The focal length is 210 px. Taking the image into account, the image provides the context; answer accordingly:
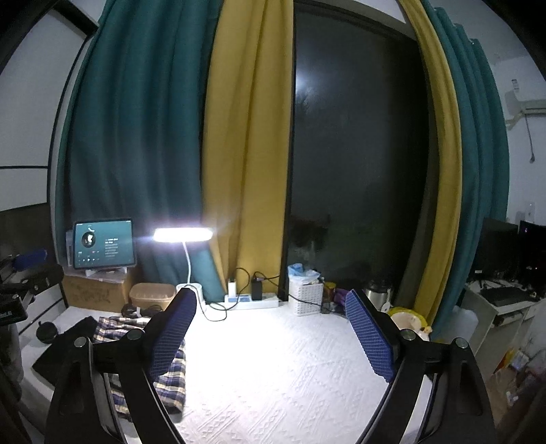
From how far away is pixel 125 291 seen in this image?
0.527 meters

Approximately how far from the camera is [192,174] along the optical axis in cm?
52.2

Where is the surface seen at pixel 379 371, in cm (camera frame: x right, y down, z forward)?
(4.6, 5.8, 6.6)

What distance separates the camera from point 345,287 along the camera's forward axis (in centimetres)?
72.8

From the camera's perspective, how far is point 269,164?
1.929 feet

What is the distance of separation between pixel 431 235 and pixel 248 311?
75.4 cm

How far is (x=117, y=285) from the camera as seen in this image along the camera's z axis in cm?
50.4

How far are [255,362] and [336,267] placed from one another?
0.473 metres

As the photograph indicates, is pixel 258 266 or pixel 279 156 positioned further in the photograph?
pixel 258 266

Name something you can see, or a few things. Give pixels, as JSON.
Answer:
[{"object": "dark garment", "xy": [65, 345]}]

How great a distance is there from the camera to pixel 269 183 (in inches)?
23.88

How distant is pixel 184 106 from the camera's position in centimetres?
46.7

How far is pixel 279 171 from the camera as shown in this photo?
59.1 centimetres

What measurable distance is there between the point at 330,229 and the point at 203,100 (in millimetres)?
605

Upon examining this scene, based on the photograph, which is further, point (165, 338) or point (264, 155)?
point (264, 155)

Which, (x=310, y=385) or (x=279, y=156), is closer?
(x=310, y=385)

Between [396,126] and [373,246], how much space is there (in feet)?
1.733

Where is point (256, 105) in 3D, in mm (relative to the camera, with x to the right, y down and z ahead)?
(-42, -374, 531)
